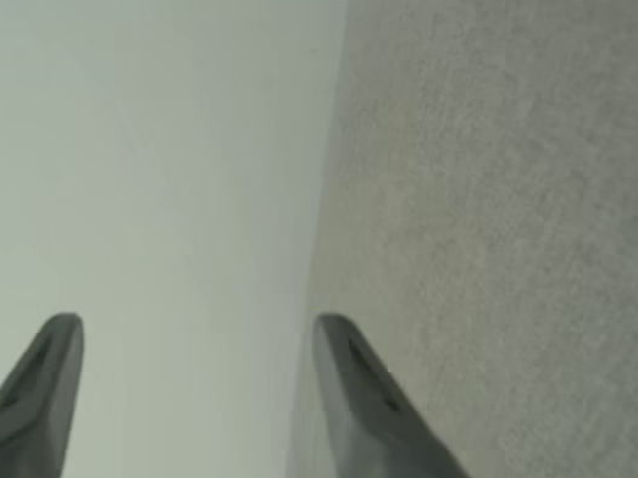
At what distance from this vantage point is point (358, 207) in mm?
357

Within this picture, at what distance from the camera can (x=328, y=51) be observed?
0.615 metres

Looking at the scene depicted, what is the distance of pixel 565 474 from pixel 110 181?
1.800 ft

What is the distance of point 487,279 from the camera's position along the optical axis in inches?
8.80

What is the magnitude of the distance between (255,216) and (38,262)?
0.262m

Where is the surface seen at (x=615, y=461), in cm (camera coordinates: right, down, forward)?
(7.8, 5.9, 17.0)

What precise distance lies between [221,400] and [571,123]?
725 mm

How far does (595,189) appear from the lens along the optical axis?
0.177 metres

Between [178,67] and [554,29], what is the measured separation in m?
0.458

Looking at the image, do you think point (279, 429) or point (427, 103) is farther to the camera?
point (279, 429)

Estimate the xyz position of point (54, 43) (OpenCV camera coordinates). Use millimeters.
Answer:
(-251, -190, 546)

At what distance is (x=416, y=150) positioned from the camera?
27.8cm

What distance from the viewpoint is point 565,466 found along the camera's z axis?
0.613ft

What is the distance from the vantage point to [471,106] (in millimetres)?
234

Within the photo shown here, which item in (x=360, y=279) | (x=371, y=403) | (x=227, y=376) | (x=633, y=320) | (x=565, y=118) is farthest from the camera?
(x=227, y=376)

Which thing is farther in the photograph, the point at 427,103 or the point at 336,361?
the point at 427,103

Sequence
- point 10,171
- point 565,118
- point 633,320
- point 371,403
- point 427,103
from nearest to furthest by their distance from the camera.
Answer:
point 371,403
point 633,320
point 565,118
point 427,103
point 10,171

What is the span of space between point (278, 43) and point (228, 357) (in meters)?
0.406

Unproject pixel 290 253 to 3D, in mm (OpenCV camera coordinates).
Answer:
(-35, 16, 726)

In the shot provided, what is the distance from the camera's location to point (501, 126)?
0.217m

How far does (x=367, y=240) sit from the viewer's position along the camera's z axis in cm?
33.9

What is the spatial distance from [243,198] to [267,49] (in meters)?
0.160
